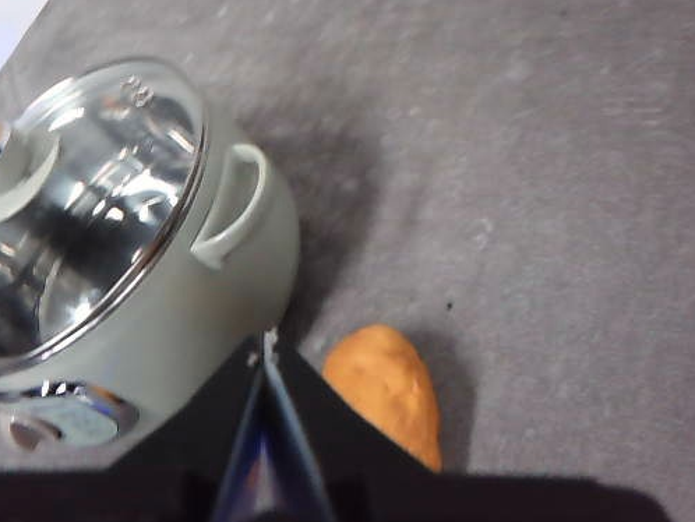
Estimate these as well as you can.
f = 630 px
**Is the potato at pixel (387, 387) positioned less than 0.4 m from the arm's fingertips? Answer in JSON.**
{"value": true}

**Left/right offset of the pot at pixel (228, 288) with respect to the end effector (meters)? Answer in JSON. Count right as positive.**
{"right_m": -0.021}

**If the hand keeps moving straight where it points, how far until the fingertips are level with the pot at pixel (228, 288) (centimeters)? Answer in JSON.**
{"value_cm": 20.8}

